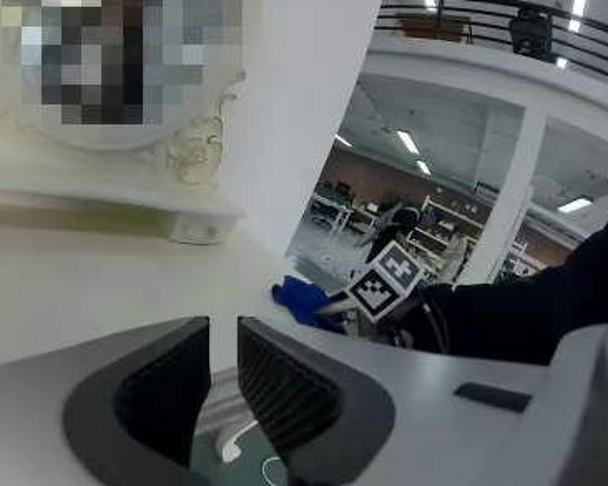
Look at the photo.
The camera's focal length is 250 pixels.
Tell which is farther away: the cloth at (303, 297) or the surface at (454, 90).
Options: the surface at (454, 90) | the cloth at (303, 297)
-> the surface at (454, 90)
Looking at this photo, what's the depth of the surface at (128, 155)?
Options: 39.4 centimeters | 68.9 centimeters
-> 39.4 centimeters
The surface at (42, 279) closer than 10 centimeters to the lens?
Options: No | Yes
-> No
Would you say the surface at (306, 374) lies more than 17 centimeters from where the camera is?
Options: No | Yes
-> No
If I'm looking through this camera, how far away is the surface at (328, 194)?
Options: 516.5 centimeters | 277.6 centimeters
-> 516.5 centimeters
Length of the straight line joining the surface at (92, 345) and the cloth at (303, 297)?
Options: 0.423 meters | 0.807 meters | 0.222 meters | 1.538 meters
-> 0.423 meters
